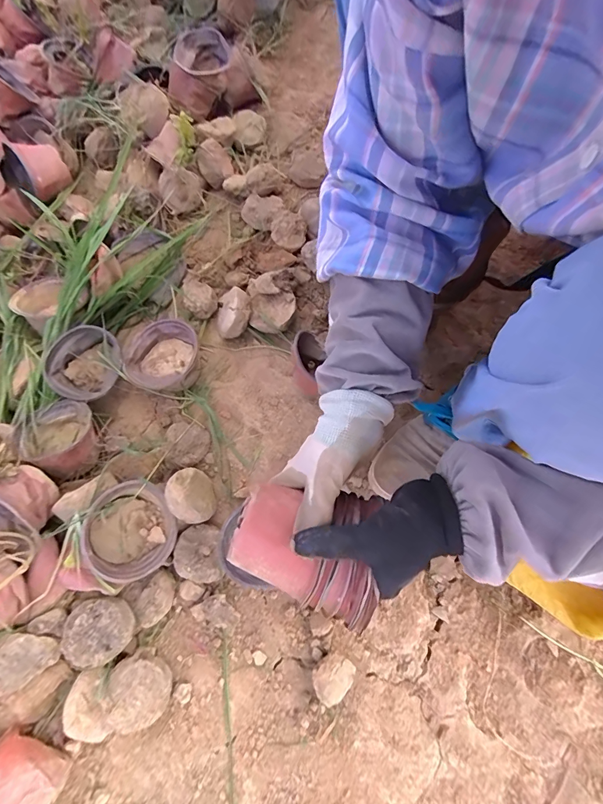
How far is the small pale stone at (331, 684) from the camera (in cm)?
43.2
